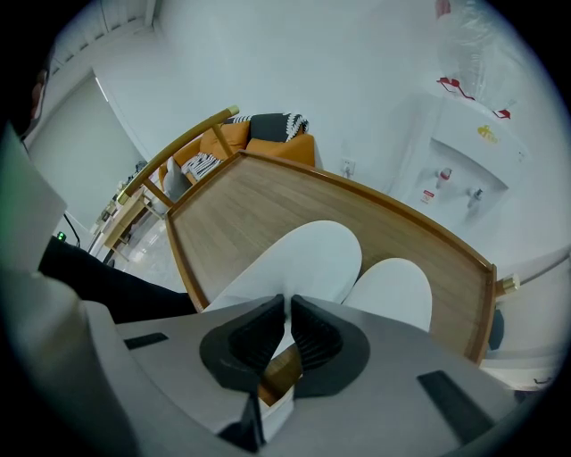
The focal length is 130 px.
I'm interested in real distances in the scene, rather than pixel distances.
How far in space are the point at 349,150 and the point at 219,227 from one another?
74.6cm

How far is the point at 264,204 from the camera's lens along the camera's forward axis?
239mm

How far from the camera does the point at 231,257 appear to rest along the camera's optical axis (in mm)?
194

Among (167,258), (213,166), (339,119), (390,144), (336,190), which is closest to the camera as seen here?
(336,190)

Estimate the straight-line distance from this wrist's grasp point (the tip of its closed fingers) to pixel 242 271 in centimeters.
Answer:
9.1

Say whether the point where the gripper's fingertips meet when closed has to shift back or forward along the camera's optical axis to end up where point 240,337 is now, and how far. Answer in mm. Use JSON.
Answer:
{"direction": "back", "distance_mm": 52}

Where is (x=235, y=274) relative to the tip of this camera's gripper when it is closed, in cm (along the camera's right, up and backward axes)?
(-6.5, -0.9, -7.1)

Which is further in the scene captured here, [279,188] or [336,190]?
[279,188]

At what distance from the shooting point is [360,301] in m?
0.126

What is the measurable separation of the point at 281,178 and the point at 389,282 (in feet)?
0.832

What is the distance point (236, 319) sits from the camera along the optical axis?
0.222ft

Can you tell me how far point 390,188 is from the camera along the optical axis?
0.596 metres

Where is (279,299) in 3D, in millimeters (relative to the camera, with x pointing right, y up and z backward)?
(-6, -55, -99)

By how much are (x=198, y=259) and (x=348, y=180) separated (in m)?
0.292

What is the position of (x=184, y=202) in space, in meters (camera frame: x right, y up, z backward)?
(-0.290, 0.079, -0.321)

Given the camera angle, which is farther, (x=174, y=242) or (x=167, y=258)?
(x=167, y=258)

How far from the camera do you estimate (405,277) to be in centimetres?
12.6

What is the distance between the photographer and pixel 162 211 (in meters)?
1.569

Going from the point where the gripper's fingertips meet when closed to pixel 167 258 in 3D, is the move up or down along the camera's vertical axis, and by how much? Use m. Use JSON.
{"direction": "down", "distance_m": 0.276}

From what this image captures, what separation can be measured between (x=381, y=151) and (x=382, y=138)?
0.200 feet

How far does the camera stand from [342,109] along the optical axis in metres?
0.493

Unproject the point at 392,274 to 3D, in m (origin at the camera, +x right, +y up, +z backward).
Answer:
(0.123, -0.052, -0.131)

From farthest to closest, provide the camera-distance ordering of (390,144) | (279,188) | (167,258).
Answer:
(167,258), (390,144), (279,188)

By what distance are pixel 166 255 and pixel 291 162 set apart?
5.924 feet

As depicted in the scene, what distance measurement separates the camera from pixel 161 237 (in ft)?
4.766

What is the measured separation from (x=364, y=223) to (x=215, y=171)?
402 mm

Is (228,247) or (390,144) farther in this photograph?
(390,144)
